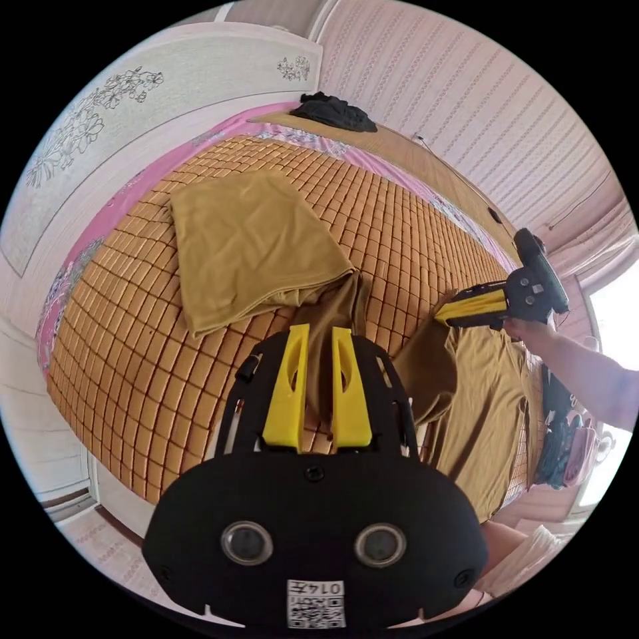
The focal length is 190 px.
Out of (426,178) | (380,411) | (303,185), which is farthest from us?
(426,178)

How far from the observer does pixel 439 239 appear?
0.421 m

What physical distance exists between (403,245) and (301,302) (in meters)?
0.269

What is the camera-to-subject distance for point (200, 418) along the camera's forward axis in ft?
0.598

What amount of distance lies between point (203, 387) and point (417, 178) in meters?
0.914

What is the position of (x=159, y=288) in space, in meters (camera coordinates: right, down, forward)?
(-0.242, -0.055, 0.213)

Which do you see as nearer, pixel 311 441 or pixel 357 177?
pixel 311 441

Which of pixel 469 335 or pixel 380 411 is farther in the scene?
pixel 469 335

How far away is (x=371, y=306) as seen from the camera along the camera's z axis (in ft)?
0.933

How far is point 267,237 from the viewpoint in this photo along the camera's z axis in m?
0.271

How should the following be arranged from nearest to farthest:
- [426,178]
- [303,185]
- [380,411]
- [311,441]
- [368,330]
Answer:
[380,411], [311,441], [368,330], [303,185], [426,178]

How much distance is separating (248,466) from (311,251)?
281 mm

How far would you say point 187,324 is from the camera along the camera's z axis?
0.195 m

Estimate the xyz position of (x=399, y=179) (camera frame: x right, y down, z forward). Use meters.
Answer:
(0.265, -0.498, 0.490)

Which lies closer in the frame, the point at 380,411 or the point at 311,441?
the point at 380,411

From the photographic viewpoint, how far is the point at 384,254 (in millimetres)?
330

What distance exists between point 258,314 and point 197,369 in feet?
0.353

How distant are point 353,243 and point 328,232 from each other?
0.175ft

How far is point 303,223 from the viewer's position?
0.293 m

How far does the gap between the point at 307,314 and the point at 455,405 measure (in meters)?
0.307

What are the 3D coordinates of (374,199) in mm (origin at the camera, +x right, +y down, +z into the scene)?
(132, -315, 395)

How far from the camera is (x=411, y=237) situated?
1.241ft

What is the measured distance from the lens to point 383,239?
0.344 metres
